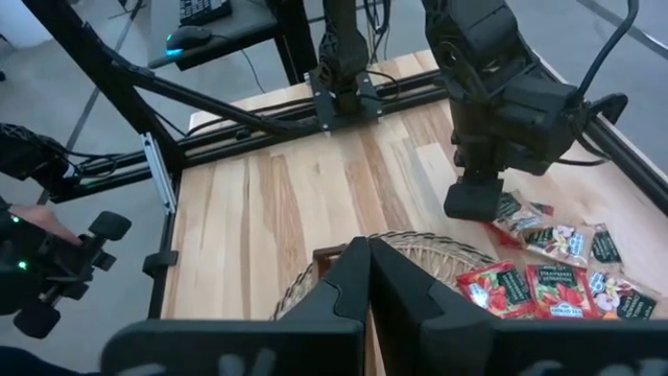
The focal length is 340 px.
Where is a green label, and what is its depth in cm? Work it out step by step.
Position in the image: (508, 278)
Edges: (506, 271), (522, 302)
Span in the image = √((522 - 506)² + (302 - 271)²) = 35 px
Actual span ≈ 4.1 cm
Distance = focal length × actual span / span in the image = 340 × 4.1 / 35 = 39.8 cm
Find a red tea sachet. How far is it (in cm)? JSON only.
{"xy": [557, 281], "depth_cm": 41.9}
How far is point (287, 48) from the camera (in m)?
0.98
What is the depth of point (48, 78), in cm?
307.3
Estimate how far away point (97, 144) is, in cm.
237.4
